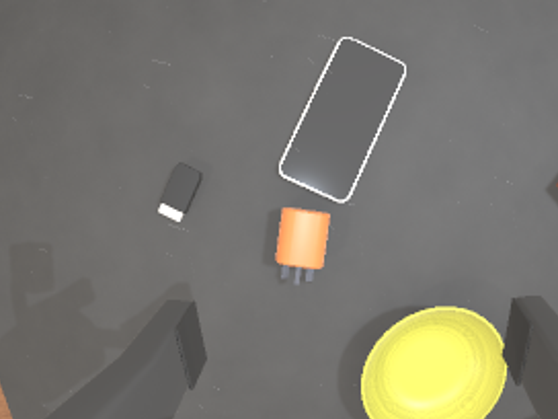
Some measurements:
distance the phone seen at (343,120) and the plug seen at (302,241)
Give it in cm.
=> 11.6 cm.
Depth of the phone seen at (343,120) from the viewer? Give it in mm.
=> 386 mm.
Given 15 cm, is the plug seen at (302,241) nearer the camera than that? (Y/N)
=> N.
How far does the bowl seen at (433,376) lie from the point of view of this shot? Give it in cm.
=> 39.6 cm.
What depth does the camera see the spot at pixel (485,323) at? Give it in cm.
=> 36.0 cm.
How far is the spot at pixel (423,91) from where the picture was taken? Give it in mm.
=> 390 mm.
